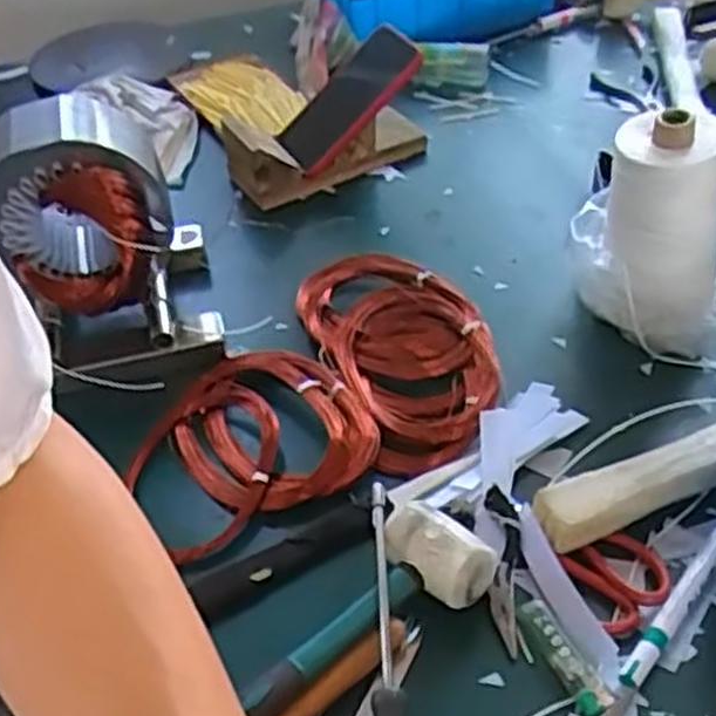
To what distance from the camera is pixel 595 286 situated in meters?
0.761

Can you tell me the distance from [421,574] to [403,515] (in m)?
0.043

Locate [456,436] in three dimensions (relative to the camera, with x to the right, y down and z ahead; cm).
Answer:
(7.4, 6.1, 69.3)

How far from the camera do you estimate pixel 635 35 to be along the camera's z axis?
1161 mm

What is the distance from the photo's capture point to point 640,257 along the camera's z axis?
734mm

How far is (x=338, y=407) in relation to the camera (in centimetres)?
71.5

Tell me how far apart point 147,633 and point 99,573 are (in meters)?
0.024

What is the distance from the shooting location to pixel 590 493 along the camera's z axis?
0.610 m

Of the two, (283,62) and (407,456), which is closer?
(407,456)

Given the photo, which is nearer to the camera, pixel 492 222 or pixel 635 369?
pixel 635 369

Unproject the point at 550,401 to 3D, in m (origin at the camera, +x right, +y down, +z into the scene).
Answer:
(0.149, 0.036, 0.717)

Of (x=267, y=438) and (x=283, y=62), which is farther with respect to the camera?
(x=283, y=62)

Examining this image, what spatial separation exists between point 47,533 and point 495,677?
14.11 inches

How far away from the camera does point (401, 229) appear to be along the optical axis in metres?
0.910

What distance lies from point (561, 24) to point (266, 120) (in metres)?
0.392

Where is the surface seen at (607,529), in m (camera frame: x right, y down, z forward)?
(0.168, 0.117, 0.612)

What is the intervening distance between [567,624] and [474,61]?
0.697 meters

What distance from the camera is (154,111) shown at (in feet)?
3.444

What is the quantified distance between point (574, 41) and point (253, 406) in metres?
0.701

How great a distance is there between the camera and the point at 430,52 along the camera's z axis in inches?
42.62

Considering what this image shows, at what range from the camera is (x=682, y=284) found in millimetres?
739

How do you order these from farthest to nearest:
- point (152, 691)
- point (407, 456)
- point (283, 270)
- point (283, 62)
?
point (283, 62) → point (283, 270) → point (407, 456) → point (152, 691)

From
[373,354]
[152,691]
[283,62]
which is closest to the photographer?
[152,691]
